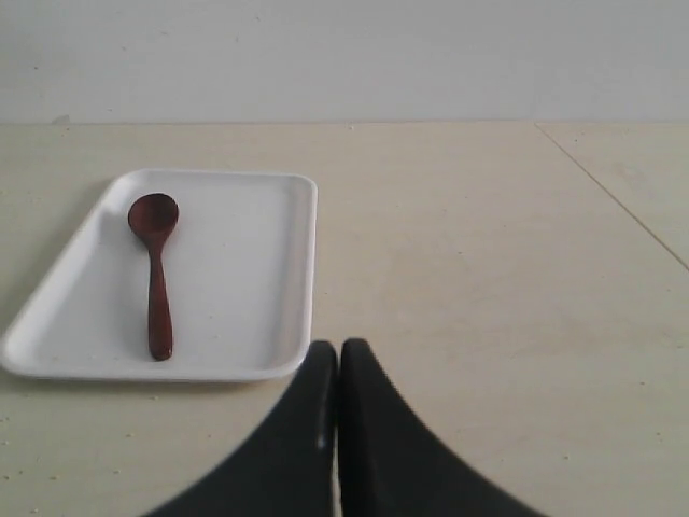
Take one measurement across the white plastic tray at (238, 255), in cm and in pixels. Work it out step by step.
Real size ≈ 19.6 cm
Opposite edges: (50, 272), (312, 280)
Size in pixels = √((312 − 50)² + (280 − 272)²) = 262 px
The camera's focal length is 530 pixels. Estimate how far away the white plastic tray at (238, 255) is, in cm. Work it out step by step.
Distance = focal length × real size / size in pixels = 530 × 19.6 / 262 = 39.6 cm
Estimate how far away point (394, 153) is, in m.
0.613
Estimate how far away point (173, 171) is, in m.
0.532
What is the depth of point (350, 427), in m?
0.092
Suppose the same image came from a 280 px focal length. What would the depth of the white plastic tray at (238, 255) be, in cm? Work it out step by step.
Distance = focal length × real size / size in pixels = 280 × 19.6 / 262 = 20.9 cm
